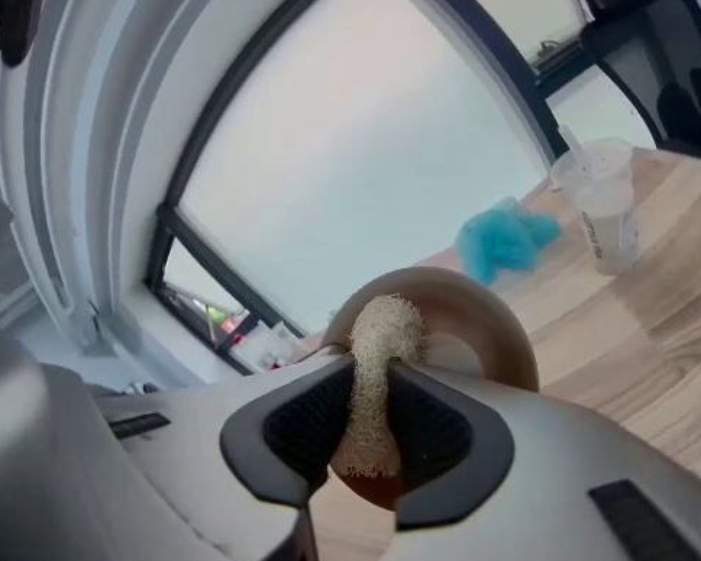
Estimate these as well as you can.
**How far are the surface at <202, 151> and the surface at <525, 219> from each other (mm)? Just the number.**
1319

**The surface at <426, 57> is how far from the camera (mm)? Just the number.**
488

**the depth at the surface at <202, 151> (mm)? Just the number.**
877

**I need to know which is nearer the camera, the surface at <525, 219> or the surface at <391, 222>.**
surface at <525, 219>

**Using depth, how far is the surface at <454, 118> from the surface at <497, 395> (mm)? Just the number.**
871

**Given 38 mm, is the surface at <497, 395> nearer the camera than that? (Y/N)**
N

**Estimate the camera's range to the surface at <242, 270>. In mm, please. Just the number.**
1240

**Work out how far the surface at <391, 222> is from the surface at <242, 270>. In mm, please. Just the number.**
907

